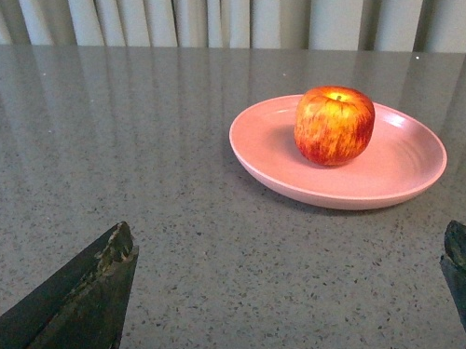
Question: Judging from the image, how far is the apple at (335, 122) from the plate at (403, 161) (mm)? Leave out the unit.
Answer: 94

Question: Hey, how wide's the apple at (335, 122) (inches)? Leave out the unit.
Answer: 2.6

